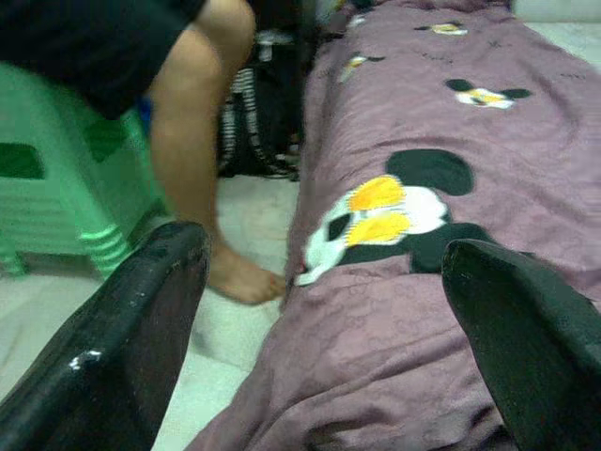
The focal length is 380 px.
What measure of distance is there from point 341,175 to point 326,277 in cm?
20.2

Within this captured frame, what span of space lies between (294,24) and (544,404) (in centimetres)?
109.3

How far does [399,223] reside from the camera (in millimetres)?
355

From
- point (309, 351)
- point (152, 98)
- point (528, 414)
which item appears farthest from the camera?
point (152, 98)

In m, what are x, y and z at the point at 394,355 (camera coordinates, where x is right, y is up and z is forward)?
(0.054, -0.076, 0.222)

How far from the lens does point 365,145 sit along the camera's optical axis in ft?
1.68

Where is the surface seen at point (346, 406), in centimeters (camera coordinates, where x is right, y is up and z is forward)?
(2.4, -9.8, 20.6)

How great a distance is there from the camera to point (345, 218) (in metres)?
0.40

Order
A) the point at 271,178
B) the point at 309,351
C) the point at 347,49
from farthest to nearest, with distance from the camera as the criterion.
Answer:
the point at 271,178 → the point at 347,49 → the point at 309,351

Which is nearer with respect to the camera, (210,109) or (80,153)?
(210,109)

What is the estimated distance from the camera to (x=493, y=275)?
79 millimetres

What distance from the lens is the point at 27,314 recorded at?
0.83 meters

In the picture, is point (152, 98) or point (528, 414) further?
point (152, 98)

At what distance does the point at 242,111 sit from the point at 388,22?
471 millimetres

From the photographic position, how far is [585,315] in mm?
62

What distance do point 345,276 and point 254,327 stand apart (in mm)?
514

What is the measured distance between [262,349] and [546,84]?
0.66 m

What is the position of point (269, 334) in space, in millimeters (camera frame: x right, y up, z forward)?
(-30, -100, 348)

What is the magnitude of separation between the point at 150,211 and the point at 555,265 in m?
0.92

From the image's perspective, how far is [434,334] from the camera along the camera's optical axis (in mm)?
238

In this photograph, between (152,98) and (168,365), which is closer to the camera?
(168,365)

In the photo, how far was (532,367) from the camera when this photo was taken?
67mm

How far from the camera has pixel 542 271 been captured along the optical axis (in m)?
0.07
